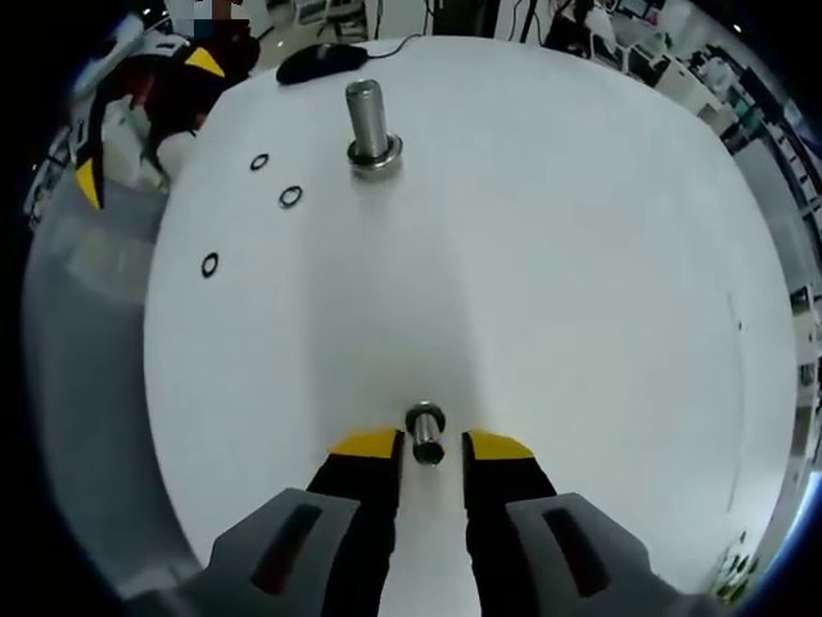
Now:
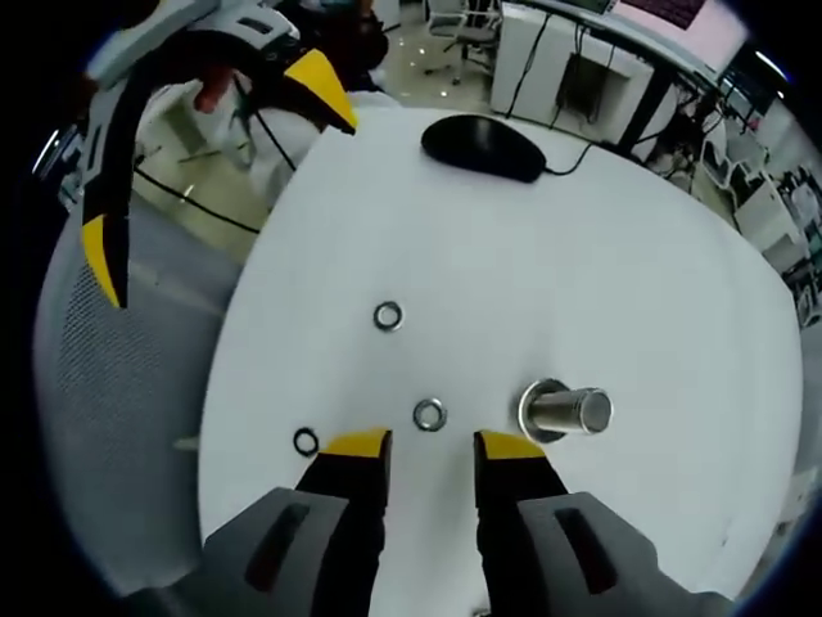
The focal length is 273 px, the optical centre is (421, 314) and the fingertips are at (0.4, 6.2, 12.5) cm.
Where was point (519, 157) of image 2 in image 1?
[348, 56]
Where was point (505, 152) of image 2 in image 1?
[339, 57]
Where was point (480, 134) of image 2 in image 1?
[320, 53]
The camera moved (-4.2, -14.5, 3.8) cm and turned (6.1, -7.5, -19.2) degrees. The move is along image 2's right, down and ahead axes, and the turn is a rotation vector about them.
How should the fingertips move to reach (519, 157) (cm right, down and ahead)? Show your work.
Match in image 1: (348, 56)
Lens distortion: too large to triangulate
Depth ≈ 19.3 cm
Right of the camera ≈ 8.3 cm
Down from the camera ≈ -13.2 cm
From the fingertips = (right, down, depth) - fingertips = (8.3, -13.2, 19.3) - (0.4, 6.2, 12.5) = (7.9, -19.4, 6.8) cm
If I closed now, would that point be between the fingertips? no
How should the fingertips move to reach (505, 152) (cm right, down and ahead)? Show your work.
Match in image 1: (339, 57)
Lens distortion: too large to triangulate
Depth ≈ 19.2 cm
Right of the camera ≈ 7.0 cm
Down from the camera ≈ -13.5 cm
From the fingertips = (right, down, depth) - fingertips = (7.0, -13.5, 19.2) - (0.4, 6.2, 12.5) = (6.6, -19.7, 6.7) cm
If I closed now, would that point be between the fingertips? no
